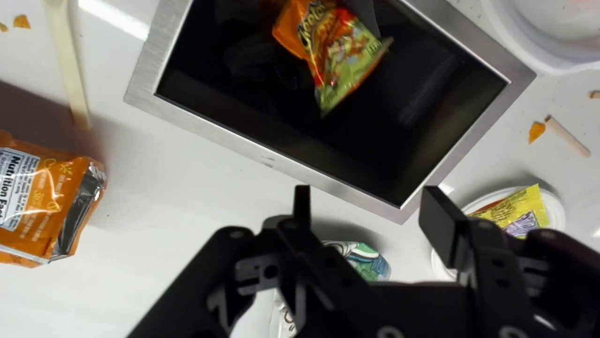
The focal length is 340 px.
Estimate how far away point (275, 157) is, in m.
0.306
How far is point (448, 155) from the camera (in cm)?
32.8
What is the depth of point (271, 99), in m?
0.288
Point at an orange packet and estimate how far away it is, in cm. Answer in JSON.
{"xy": [53, 181], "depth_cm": 22.5}
